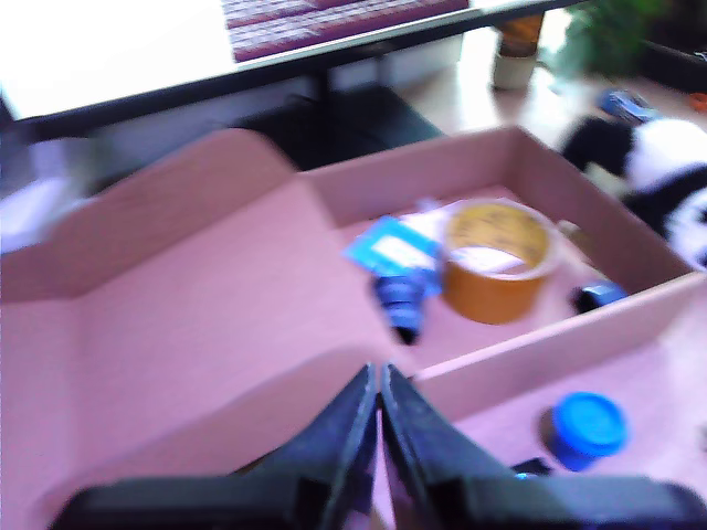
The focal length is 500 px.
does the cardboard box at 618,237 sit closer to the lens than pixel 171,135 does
yes
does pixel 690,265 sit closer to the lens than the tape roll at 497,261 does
yes
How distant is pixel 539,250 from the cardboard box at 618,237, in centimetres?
5.7 cm or so.
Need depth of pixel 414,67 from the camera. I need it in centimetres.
Maybe 63.9 cm.
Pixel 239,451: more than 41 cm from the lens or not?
no
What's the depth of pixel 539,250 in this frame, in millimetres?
Roughly 385 mm from the viewpoint.
